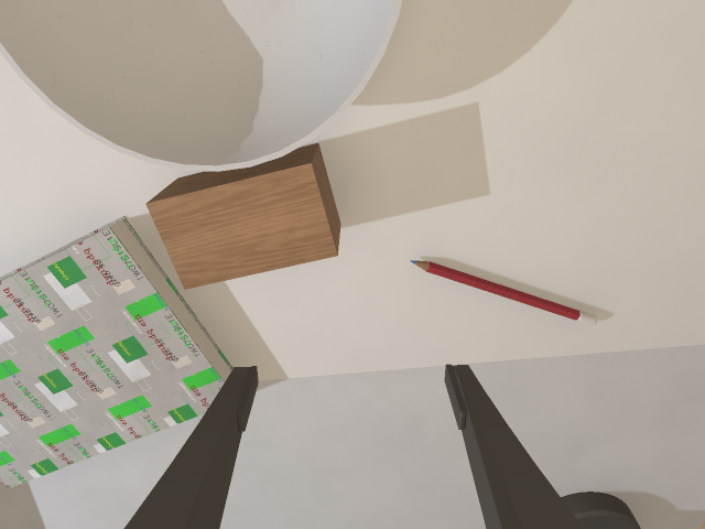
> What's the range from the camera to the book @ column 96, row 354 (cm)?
33.0 centimeters
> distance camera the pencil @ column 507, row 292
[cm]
32.0 centimeters
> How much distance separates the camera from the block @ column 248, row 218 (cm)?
25.5 centimeters
